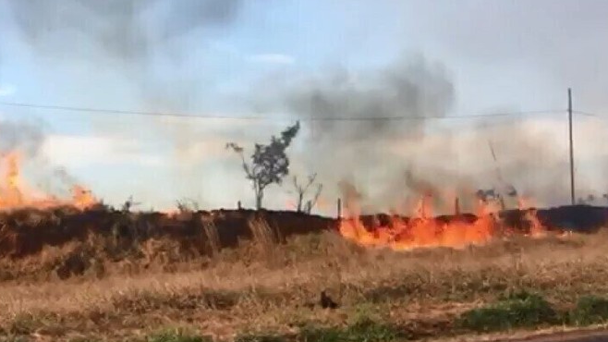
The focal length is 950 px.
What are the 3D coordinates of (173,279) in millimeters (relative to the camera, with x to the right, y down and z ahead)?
(-2241, 1861, 16132)

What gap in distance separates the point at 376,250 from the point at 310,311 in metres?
15.9

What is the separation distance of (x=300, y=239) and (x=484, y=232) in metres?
10.5

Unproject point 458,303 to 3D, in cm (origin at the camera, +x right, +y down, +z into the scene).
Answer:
(235, 203, 1462)

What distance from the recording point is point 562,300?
1465 cm

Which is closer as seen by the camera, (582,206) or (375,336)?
(375,336)

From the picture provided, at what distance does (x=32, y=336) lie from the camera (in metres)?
11.1

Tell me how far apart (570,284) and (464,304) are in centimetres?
320

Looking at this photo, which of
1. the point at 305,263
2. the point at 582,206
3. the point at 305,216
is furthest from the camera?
the point at 582,206

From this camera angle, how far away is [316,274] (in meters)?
16.2

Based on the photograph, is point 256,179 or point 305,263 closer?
point 305,263

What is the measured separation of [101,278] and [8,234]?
20.0 feet

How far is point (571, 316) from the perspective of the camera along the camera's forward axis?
13.7 metres

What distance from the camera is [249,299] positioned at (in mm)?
14225

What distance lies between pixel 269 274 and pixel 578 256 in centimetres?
764

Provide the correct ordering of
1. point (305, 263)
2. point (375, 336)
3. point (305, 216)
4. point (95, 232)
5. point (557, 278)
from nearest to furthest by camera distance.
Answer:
point (375, 336) < point (557, 278) < point (305, 263) < point (95, 232) < point (305, 216)

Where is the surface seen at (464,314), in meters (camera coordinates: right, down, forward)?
(2.20, 1.98, 13.21)

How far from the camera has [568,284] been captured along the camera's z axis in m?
16.8

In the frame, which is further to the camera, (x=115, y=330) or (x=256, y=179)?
(x=256, y=179)

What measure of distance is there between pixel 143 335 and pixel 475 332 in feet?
14.1

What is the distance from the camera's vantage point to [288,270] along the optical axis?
19.5m

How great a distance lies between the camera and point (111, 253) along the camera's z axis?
26937mm

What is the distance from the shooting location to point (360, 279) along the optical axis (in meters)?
15.6
